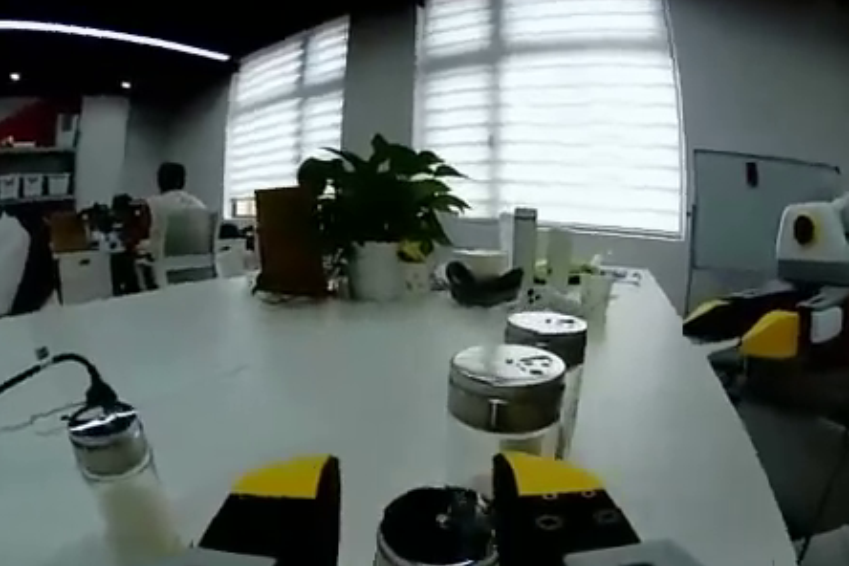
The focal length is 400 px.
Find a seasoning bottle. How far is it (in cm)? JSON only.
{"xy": [507, 389], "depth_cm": 15.2}
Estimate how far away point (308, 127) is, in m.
3.185
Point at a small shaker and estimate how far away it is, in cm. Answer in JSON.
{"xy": [549, 331], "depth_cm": 22.5}
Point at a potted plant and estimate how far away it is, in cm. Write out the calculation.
Location: (379, 199)
Opposite edges: (322, 238), (450, 193)
Size in the image = sqrt((450 - 322)**2 + (238 - 193)**2) = 136 px
Real size ~ 29.6 cm
Distance from the camera = focal length * real size / size in the image = 400 * 29.6 / 136 = 87.1 cm
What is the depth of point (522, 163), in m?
2.305
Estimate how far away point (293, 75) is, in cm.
324.1
